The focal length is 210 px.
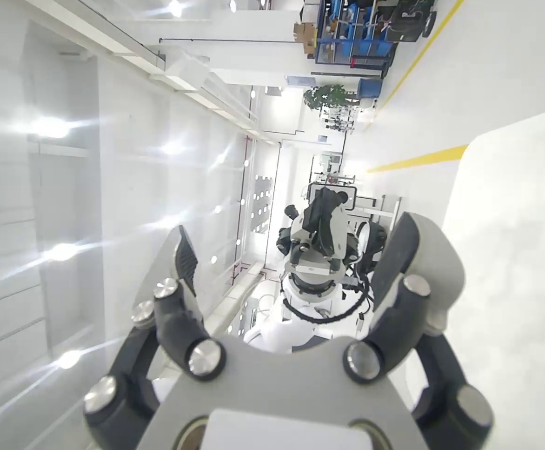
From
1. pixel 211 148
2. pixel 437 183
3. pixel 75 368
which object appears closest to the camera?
pixel 437 183

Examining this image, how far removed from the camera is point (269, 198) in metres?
8.467

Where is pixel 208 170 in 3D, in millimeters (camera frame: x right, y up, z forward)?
(-2008, 1781, 6634)

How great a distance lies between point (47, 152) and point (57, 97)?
1.028m

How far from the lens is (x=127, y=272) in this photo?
4970mm

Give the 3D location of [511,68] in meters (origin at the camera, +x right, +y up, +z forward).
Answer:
(1.451, 0.948, 1.085)

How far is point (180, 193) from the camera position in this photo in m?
5.825

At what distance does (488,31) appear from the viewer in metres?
1.310

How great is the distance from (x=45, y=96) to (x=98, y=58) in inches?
45.78

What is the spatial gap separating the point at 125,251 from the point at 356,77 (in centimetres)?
686.1

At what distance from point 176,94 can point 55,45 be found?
7.061 feet

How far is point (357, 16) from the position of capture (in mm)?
3612

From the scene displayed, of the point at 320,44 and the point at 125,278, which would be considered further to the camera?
the point at 125,278

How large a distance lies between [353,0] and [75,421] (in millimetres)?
9995

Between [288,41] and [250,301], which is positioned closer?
[288,41]

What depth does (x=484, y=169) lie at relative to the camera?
347 mm

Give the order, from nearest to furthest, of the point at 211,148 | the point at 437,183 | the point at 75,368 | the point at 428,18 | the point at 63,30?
1. the point at 437,183
2. the point at 428,18
3. the point at 63,30
4. the point at 75,368
5. the point at 211,148

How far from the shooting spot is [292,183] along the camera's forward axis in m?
8.234

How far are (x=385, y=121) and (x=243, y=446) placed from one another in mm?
5021

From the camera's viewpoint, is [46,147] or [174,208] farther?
[174,208]

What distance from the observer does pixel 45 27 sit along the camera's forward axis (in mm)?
3443

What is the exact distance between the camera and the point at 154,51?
15.633 ft

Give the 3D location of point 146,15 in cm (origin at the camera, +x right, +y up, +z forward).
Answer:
(-278.1, 467.2, 449.6)
